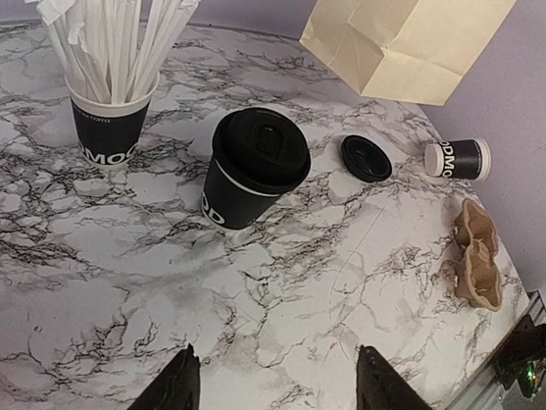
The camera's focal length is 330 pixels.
If the arm adds an item to the right end of the row formed by the black lid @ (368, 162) and the cup, which one does it go next to, the cup or the black lid? the black lid
When painting this scene from back to front, would the cup be painted after the black lid? yes
If you cut the picture in two and binned the half with the black lid, which half, right or left, did you bin? right
Does the black lid fall short of being as far from the camera as the cup? no
